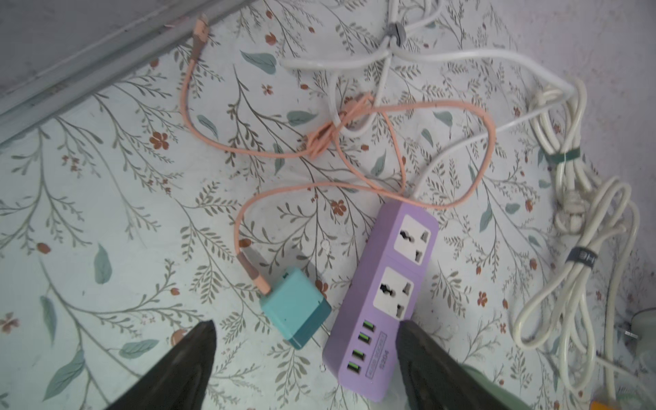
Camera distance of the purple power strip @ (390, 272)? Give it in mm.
approx. 192 millimeters
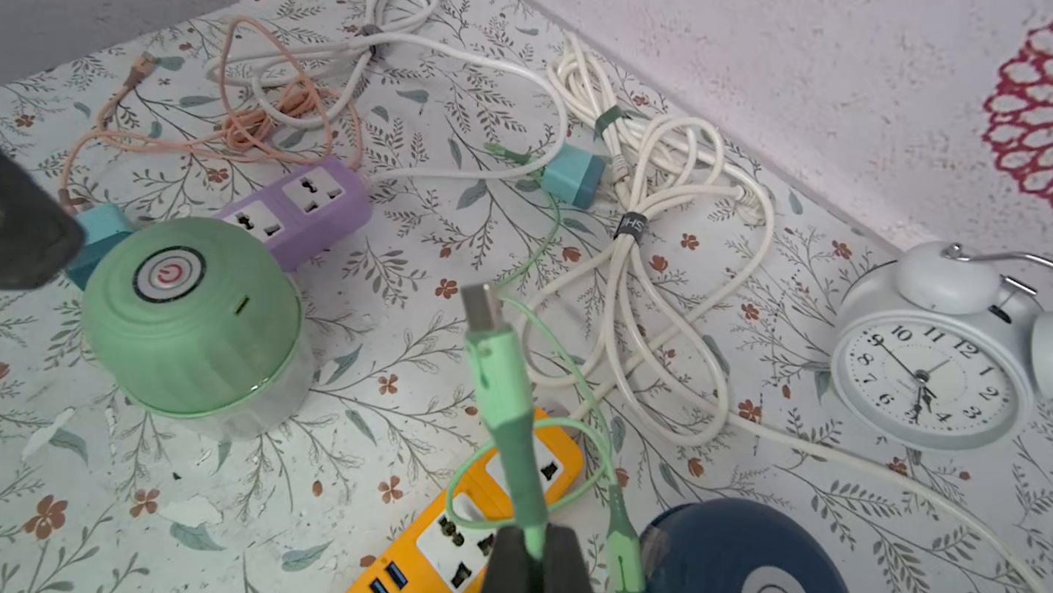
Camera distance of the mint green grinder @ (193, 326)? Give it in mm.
approx. 220 millimeters
